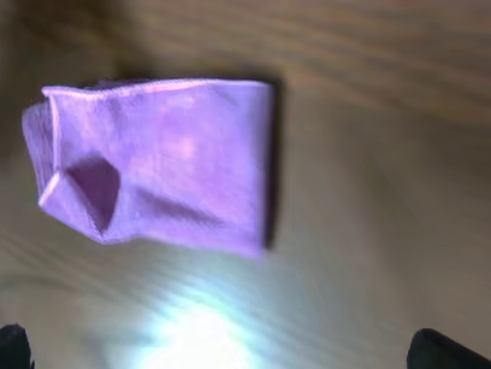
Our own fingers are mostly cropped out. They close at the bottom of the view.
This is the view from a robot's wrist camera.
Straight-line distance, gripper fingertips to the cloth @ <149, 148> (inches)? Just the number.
7.4
